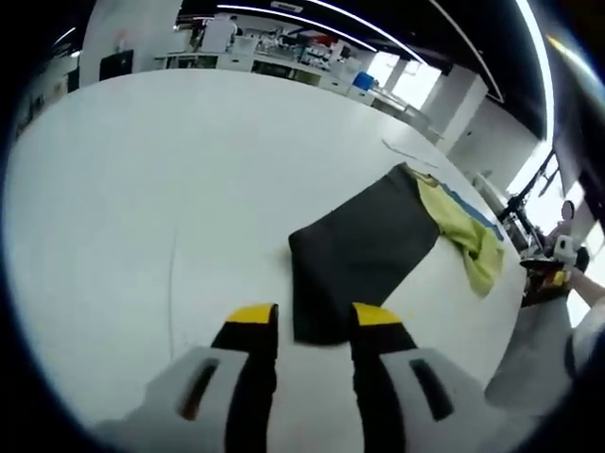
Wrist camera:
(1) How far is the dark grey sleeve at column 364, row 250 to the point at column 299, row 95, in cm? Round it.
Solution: 60cm
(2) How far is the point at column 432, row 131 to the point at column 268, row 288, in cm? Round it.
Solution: 418cm
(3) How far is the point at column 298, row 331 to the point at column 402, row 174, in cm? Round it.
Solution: 37cm
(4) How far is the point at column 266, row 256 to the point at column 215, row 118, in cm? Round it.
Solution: 29cm
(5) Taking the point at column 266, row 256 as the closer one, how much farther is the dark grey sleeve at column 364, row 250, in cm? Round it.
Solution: 4cm
